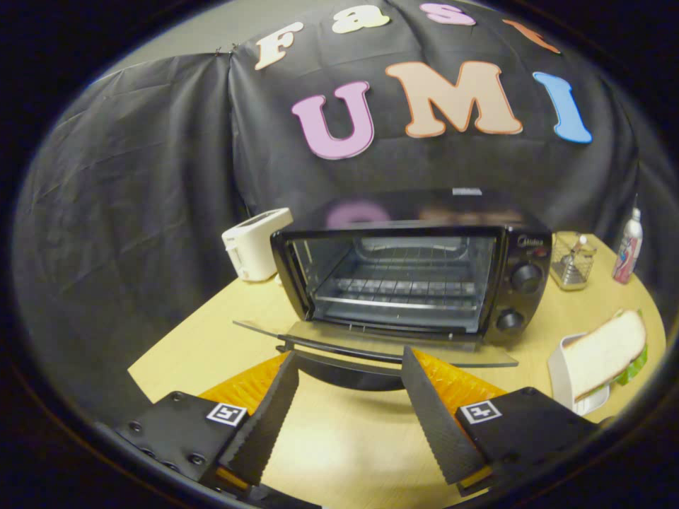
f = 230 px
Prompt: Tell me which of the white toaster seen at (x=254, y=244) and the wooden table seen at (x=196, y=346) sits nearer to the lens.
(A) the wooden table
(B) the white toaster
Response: A

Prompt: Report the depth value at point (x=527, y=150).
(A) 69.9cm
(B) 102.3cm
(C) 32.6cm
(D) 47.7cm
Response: D

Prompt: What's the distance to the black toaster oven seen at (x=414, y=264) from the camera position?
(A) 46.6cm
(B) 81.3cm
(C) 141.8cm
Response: A

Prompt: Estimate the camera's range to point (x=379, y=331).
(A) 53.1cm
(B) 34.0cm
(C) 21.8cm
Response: B

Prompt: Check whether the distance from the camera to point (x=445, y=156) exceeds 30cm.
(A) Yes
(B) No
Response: A

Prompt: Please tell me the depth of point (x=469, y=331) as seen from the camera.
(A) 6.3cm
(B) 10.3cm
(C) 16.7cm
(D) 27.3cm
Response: D

